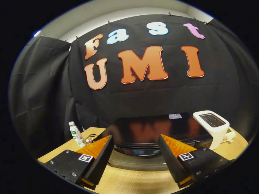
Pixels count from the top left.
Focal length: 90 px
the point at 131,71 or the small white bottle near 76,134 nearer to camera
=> The small white bottle near 76,134.
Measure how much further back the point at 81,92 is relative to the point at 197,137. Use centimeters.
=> 66 cm.
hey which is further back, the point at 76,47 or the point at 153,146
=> The point at 76,47.
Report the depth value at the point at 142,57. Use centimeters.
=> 56 cm.
